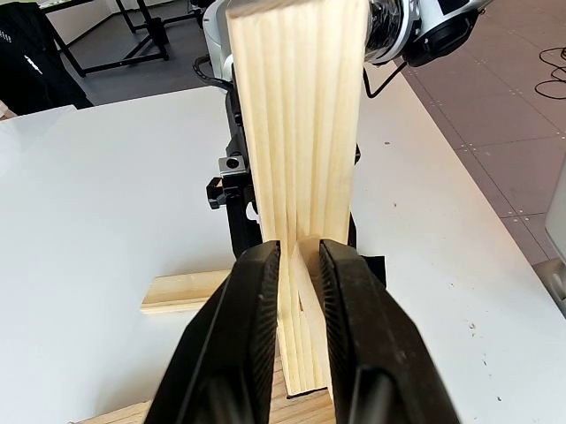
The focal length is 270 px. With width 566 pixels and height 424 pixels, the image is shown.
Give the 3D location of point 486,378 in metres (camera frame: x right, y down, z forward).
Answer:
(0.147, 0.113, 0.201)

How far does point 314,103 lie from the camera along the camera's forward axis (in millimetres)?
87

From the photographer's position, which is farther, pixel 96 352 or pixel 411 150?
pixel 411 150

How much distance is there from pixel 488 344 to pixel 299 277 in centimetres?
20.0

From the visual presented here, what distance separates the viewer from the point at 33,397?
236 millimetres

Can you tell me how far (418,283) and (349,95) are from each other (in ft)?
0.718

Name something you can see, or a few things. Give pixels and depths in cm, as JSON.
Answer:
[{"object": "crossbar", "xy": [301, 282], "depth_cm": 11.2}]

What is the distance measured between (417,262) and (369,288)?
9.09 inches

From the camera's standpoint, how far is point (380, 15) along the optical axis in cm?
25.0

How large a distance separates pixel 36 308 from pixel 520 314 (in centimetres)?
48.1

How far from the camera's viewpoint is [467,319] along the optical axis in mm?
230

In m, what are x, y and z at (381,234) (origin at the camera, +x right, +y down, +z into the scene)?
(0.099, 0.006, 0.295)

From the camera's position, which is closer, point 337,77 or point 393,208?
point 337,77

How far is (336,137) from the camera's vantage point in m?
0.094

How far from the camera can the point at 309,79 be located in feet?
0.271

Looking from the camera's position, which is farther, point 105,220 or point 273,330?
point 105,220

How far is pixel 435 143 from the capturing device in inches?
14.76

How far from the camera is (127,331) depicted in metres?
0.264
